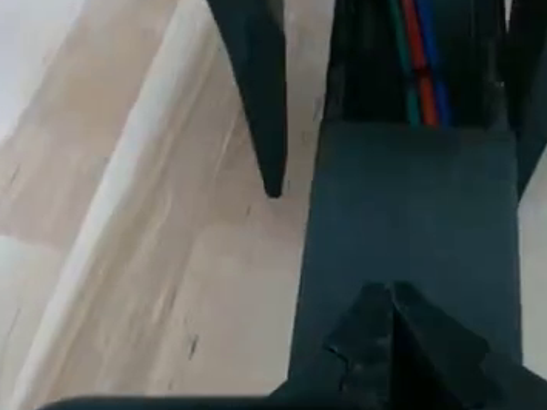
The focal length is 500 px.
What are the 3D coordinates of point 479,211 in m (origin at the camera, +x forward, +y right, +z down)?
(0.110, 0.048, 0.002)

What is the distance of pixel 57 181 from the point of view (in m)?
0.19

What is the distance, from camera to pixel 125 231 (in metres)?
0.18

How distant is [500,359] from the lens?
0.07 m

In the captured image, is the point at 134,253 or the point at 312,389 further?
the point at 134,253

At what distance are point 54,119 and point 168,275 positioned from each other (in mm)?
78

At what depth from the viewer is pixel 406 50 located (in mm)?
132

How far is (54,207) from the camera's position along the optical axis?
18.6cm

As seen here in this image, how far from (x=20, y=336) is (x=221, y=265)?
0.07 meters

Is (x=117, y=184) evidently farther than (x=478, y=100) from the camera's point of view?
Yes

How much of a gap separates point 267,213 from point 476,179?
0.08 metres

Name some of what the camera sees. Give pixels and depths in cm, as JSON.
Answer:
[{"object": "flat black lid", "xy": [413, 242], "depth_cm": 10.9}]

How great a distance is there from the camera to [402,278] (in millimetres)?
107

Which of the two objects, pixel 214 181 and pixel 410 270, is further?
pixel 214 181

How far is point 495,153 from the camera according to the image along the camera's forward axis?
0.12 metres

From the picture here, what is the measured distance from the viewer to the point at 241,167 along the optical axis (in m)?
0.18

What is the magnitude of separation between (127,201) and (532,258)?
0.14m

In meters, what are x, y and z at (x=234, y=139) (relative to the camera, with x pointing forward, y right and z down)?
(0.184, -0.013, -0.024)
